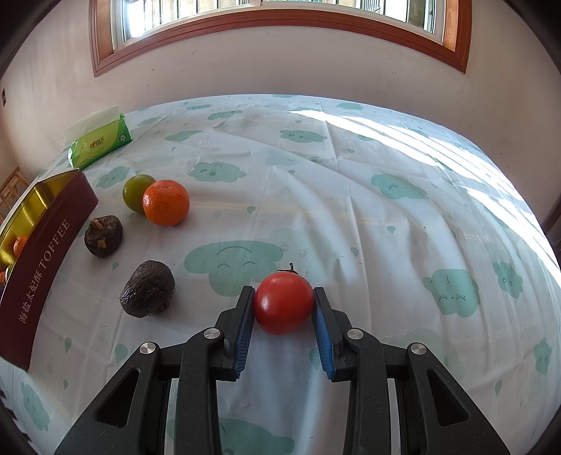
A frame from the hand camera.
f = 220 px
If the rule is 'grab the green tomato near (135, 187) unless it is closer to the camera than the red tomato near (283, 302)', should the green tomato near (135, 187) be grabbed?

yes

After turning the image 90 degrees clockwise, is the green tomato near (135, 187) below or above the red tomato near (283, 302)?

above

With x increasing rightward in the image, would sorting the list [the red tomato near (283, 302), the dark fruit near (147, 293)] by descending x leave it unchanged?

yes

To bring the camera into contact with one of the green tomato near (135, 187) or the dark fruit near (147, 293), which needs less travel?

the dark fruit

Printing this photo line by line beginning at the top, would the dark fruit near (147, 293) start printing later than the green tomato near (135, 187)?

yes

